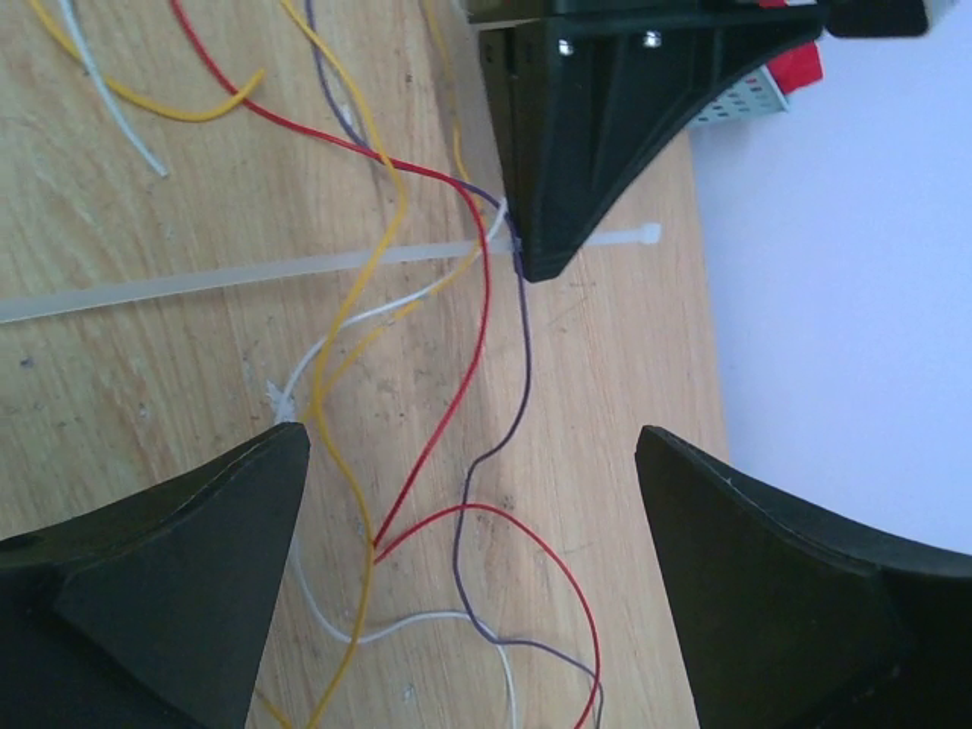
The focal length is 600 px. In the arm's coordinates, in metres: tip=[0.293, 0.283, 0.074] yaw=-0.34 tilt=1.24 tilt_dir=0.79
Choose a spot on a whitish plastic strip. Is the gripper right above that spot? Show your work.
Whitish plastic strip: at (32, 307)
Spot straight below the gripper: (302, 444)
Error right in the image ≈ -0.076 m
Error up in the image ≈ 0.030 m
Image right, in the arm's axes = (cos(yaw), sin(yaw)) = (cos(-0.34), sin(-0.34)) = (0.943, -0.333)
Image up, in the arm's axes = (-sin(yaw), cos(yaw)) = (0.333, 0.943)
Move = error right · image right + error up · image up = -0.076 · (0.943, -0.333) + 0.030 · (0.333, 0.943) = (-0.062, 0.054) m
Target = tip + move = (0.293, 0.283) + (-0.062, 0.054) = (0.231, 0.337) m
Distance to move = √((-0.062)² + 0.054²) = 0.082 m
Lined up (within 0.02 m)? 0.082 ≥ 0.02, so no
